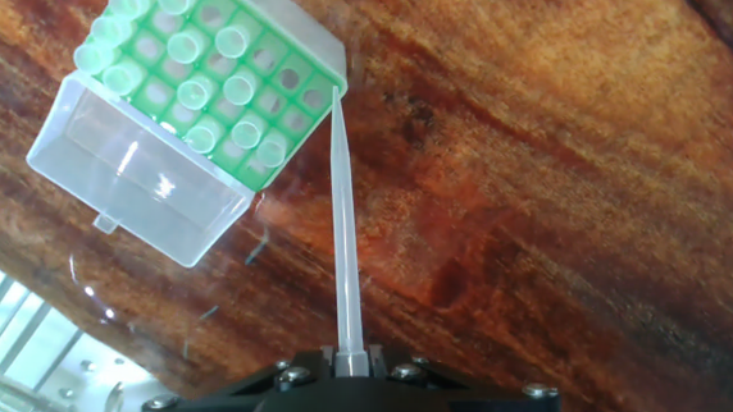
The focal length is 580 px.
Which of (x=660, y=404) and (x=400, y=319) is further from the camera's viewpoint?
(x=660, y=404)

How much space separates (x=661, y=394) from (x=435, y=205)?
303 millimetres

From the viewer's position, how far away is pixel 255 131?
0.30 m

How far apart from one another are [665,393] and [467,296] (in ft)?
0.74

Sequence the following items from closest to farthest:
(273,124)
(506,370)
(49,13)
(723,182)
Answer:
(273,124) → (49,13) → (723,182) → (506,370)

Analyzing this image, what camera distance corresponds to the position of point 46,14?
1.353 feet

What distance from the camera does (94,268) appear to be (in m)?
0.50

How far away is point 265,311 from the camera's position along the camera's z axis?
1.708ft

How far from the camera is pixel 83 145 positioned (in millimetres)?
389

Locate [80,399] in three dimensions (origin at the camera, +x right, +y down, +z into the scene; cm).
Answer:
(-27.5, 18.6, 55.8)

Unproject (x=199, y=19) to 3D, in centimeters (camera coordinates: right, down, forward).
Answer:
(-8.4, -9.3, 28.9)

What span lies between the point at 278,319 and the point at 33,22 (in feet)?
1.00

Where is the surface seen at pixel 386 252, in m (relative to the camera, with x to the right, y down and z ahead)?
(0.017, 0.040, 0.497)

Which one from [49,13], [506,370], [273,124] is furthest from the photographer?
[506,370]

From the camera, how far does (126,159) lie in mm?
395

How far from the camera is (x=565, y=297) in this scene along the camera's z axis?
517 millimetres

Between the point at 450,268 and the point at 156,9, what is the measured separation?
0.32 meters

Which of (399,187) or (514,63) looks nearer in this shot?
(514,63)

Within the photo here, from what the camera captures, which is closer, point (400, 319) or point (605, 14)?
point (605, 14)

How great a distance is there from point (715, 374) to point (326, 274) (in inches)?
15.02

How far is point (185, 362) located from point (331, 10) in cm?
34.6

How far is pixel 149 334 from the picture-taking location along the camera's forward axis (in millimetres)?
529

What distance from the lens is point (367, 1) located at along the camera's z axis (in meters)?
0.41
